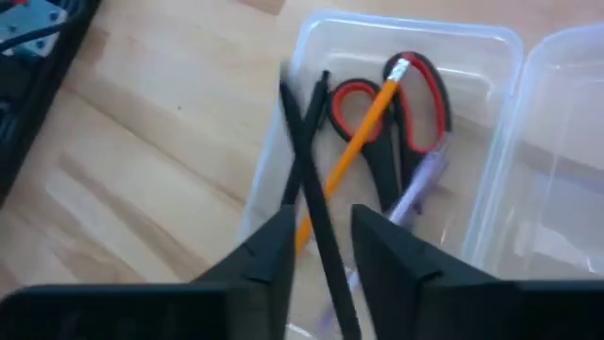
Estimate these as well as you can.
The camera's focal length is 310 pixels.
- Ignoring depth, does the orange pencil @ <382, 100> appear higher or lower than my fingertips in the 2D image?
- In the 2D image, the orange pencil @ <382, 100> appears higher than the fingertips.
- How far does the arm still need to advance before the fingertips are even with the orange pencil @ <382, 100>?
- The approach-axis offset between the TCP and the orange pencil @ <382, 100> is 4.1 inches.
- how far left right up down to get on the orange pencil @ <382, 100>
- Before approaching the orange pencil @ <382, 100>, the arm must first move 1.6 inches right and 1.1 inches up.
